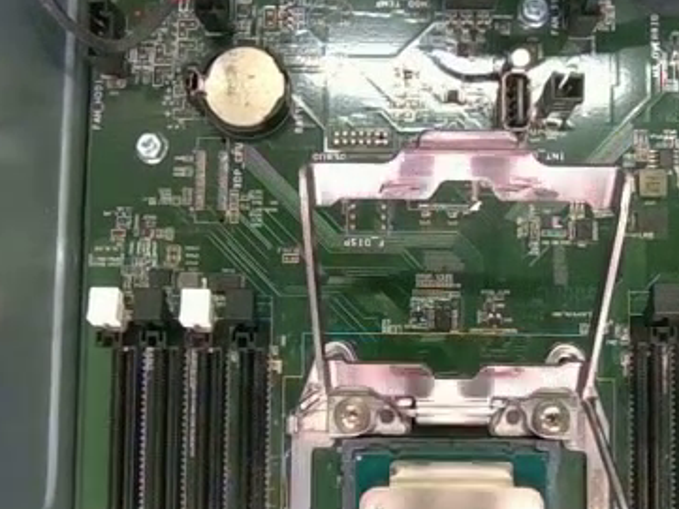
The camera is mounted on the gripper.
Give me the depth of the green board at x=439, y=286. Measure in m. 0.180 meters
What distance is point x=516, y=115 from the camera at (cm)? 17.0 centimeters
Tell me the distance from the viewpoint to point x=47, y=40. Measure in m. 0.179 meters
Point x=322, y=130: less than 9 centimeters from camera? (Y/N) N
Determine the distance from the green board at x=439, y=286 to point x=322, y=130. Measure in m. 0.048 meters
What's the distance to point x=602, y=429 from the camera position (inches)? 6.7 inches
